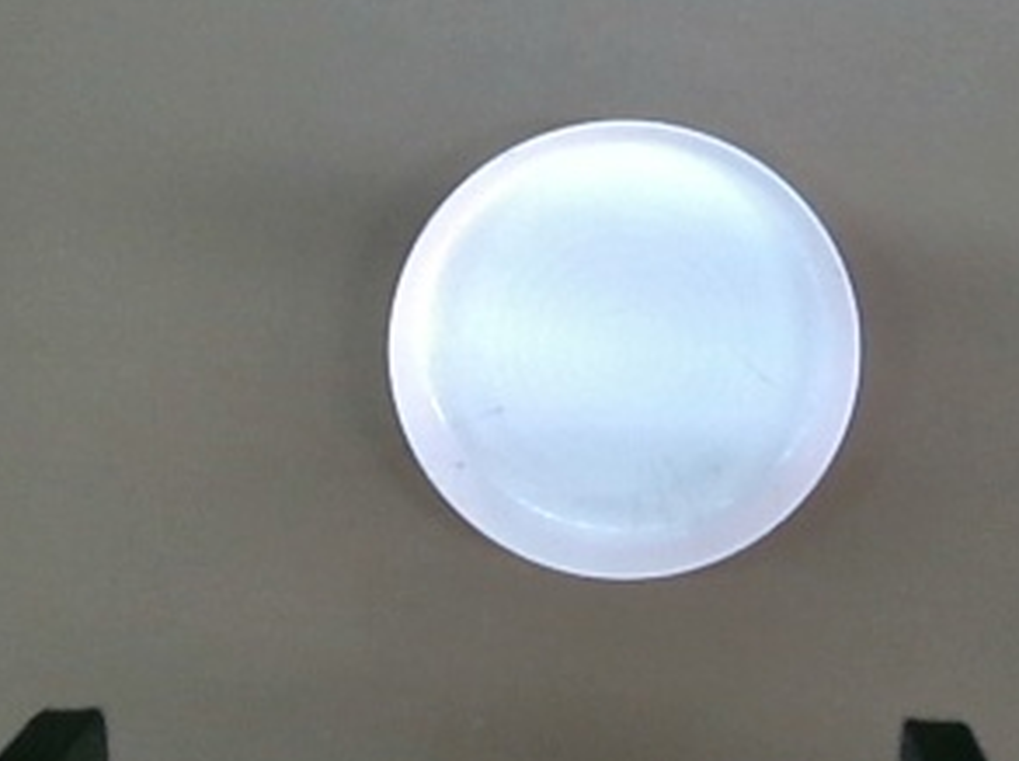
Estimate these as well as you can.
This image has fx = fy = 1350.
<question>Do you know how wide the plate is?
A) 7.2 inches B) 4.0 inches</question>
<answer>A</answer>
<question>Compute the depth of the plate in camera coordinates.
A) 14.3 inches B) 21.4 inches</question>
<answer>B</answer>
